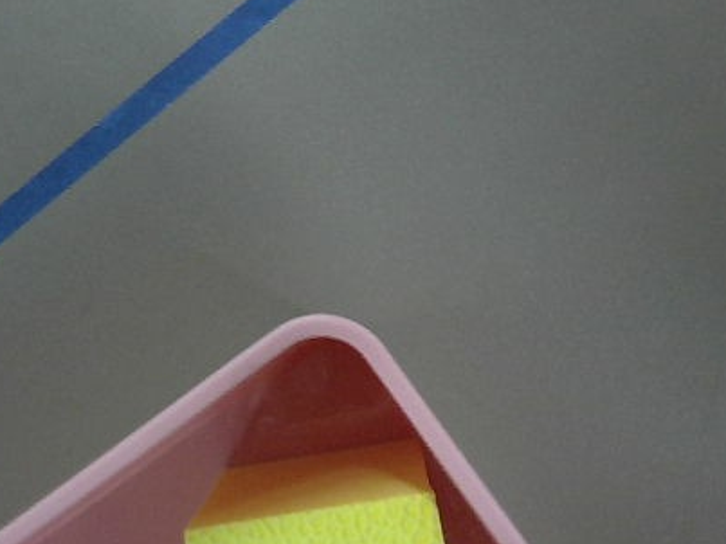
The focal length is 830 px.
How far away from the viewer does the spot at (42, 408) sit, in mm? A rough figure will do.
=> 261
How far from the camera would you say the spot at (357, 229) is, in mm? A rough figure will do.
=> 261
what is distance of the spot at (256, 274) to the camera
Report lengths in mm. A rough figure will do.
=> 261
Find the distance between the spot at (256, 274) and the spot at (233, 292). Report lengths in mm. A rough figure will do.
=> 9
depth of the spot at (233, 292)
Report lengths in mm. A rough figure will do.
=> 261
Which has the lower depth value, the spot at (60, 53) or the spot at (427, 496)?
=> spot at (427, 496)
